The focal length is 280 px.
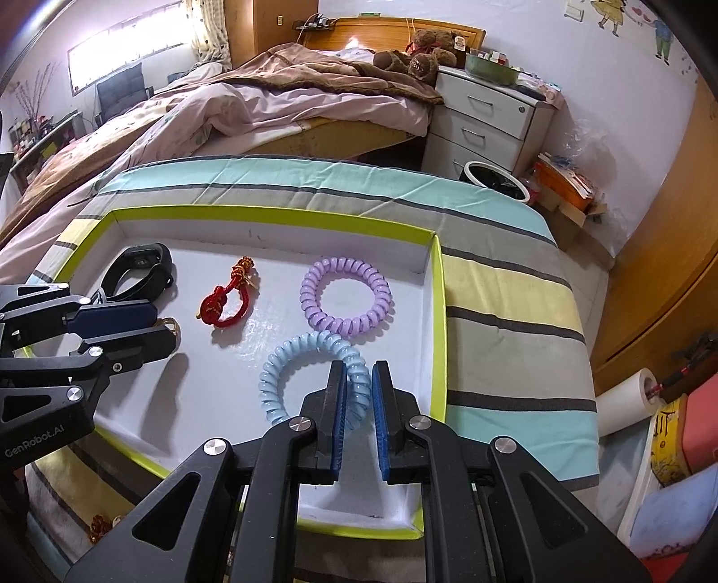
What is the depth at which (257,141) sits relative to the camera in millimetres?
607

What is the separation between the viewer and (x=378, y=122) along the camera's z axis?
78.5 centimetres

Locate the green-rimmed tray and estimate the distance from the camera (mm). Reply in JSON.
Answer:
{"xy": [442, 314], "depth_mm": 120}

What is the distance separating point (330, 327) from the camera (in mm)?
143

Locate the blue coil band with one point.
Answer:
[309,381]

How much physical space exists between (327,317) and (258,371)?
0.047 m

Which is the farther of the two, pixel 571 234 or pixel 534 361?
pixel 571 234

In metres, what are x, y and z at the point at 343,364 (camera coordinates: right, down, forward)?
(-0.006, 0.028, 0.121)

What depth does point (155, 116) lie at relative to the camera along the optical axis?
2.318ft

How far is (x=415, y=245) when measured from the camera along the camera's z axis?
15.9cm

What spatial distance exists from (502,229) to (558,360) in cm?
12.3

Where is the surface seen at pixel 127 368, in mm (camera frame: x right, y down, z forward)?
(-106, 31, 92)

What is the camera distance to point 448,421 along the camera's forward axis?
121mm

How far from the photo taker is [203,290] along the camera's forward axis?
0.516ft

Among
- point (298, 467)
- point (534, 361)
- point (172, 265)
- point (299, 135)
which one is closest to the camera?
point (298, 467)

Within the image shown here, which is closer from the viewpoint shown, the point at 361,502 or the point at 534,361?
the point at 361,502

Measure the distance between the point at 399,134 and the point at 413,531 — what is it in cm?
109.2

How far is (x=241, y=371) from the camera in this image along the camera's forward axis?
0.130m
